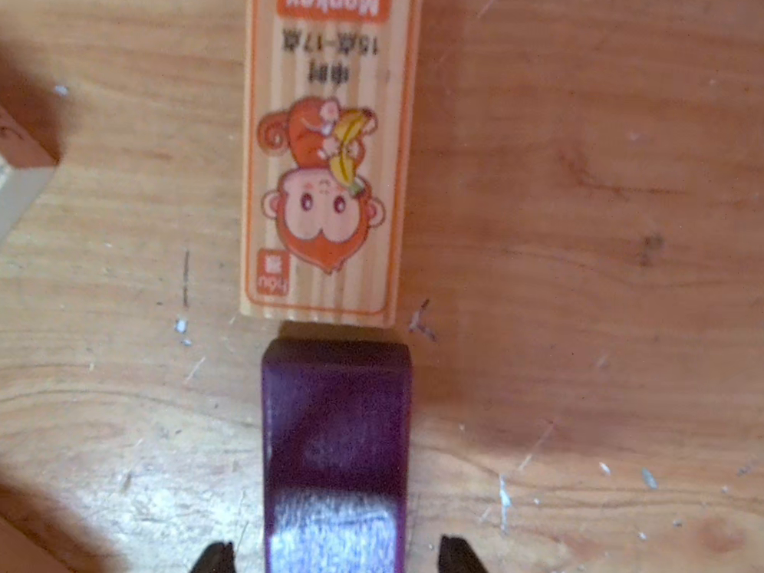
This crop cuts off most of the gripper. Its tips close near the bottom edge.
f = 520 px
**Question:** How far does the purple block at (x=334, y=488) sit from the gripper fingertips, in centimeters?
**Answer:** 1.4 centimeters.

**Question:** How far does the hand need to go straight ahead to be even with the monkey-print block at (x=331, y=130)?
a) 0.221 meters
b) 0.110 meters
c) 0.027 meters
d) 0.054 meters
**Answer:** c

